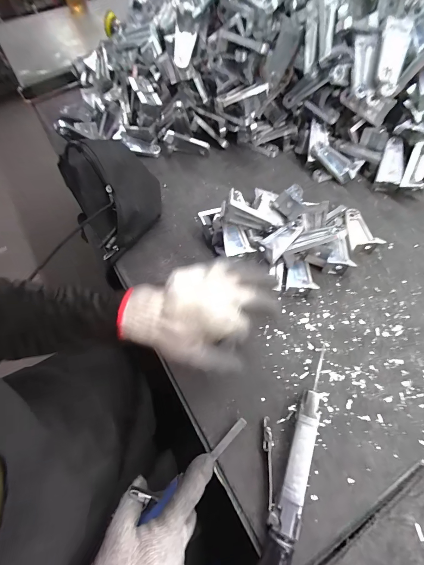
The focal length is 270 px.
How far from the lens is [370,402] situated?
35.0 centimetres

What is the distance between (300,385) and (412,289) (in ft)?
0.798

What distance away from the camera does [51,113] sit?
69.8 cm

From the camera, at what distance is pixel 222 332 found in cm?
26.7

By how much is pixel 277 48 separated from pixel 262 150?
170 mm

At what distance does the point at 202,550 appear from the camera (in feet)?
1.716

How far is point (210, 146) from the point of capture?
608 millimetres

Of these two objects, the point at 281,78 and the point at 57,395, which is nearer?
the point at 57,395

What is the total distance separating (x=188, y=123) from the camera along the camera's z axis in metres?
0.597

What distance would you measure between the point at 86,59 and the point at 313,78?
2.035 feet

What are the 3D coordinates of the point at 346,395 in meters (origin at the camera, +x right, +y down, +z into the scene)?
(0.176, 0.149, 0.356)

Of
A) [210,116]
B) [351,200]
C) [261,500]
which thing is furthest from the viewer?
[210,116]

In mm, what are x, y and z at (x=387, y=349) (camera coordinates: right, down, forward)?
(248, 95, 383)

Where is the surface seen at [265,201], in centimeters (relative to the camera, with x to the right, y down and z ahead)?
(8.8, -13.4, 44.7)

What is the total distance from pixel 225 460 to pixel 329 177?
0.530 meters

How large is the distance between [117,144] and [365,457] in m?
0.645

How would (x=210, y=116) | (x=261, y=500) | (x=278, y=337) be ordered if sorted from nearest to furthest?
(x=261, y=500) → (x=278, y=337) → (x=210, y=116)

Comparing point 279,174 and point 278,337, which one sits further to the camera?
point 279,174

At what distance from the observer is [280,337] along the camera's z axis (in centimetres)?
39.7

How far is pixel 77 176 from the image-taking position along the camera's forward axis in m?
0.498

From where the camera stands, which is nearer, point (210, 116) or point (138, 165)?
point (138, 165)

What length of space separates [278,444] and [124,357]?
0.927ft

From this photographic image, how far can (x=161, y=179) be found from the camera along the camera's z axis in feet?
1.868
